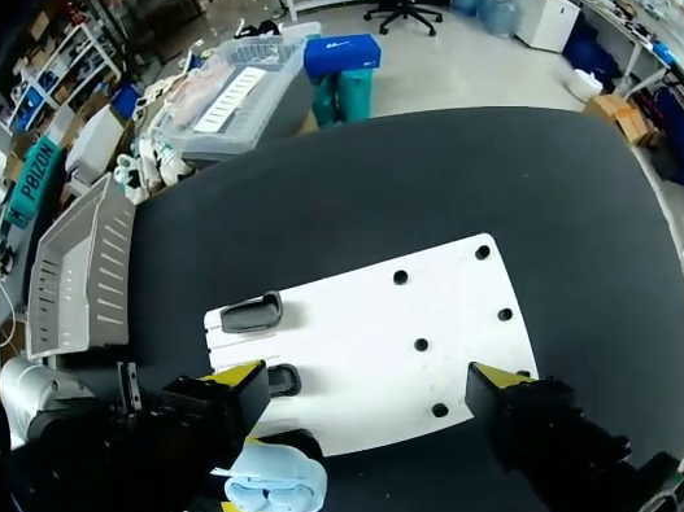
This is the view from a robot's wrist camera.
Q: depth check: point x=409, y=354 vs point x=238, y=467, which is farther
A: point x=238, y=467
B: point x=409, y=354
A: B
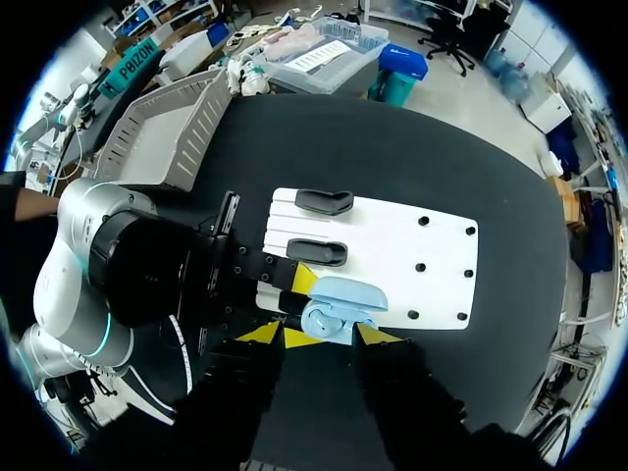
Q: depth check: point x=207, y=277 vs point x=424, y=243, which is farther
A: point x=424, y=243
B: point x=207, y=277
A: A
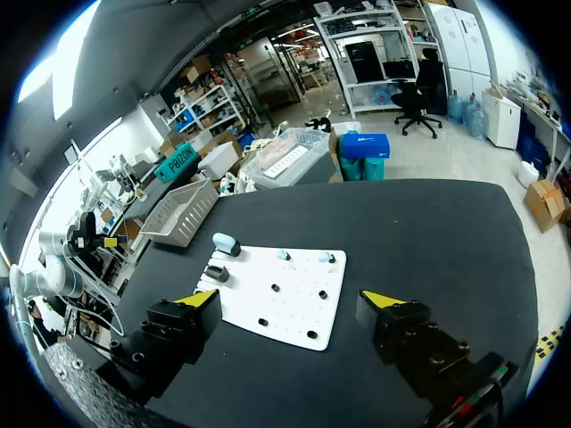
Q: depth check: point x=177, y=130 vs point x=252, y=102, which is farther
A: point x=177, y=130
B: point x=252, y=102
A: A
